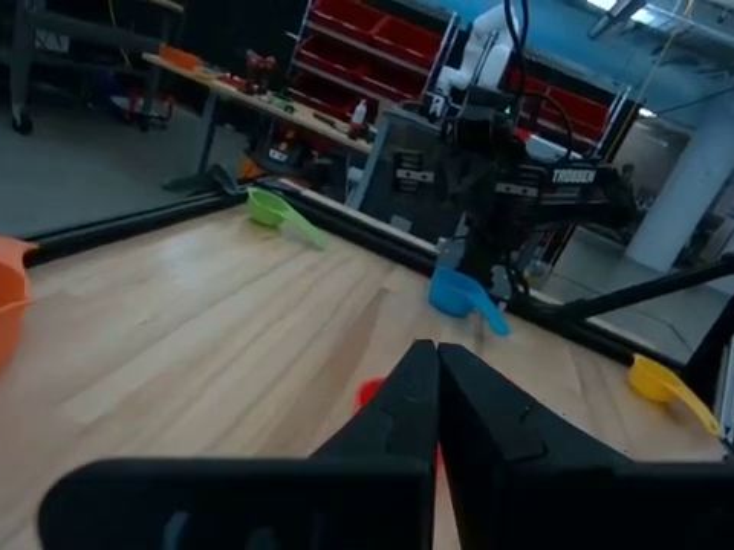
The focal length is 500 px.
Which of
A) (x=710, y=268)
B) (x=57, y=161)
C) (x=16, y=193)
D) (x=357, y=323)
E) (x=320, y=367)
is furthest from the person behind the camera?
(x=57, y=161)

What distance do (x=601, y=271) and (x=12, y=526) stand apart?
5.111 m

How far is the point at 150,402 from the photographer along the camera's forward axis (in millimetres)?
332

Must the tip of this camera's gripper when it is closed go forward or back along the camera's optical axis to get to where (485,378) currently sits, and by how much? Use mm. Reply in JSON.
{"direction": "back", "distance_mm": 26}

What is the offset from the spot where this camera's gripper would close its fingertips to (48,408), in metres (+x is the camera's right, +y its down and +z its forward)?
(-0.204, 0.059, 0.191)

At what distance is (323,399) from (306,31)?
12.990 ft

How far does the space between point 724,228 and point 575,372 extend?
499.6 centimetres

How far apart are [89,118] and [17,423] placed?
168.00 inches

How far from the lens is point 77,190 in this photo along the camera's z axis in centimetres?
264.7

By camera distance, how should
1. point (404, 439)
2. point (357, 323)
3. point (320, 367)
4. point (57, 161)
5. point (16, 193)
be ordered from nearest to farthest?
1. point (404, 439)
2. point (320, 367)
3. point (357, 323)
4. point (16, 193)
5. point (57, 161)

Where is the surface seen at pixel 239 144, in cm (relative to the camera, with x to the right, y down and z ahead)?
(-106.6, -109.7, 422.9)

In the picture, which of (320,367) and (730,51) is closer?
(320,367)

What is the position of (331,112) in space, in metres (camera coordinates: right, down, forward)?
(-0.265, -1.224, 3.752)

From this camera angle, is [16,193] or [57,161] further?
[57,161]

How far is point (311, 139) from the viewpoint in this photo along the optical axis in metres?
3.140

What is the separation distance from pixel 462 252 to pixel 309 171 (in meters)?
2.453

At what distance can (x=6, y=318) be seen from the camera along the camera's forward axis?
0.954 feet

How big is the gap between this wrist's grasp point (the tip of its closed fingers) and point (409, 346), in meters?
0.432

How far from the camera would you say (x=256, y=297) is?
20.16 inches

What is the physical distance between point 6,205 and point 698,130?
524.1 cm

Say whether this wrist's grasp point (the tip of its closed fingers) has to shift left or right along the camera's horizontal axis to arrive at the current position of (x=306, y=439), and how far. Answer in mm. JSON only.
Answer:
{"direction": "left", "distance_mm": 59}

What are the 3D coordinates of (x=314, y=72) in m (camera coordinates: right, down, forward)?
(-0.406, -1.581, 3.899)

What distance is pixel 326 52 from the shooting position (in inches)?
151.28

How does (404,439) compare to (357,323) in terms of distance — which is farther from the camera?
(357,323)

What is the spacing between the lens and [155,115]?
13.596 ft

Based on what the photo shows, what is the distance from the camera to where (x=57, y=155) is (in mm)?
2990

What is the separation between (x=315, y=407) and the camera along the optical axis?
38.8 cm
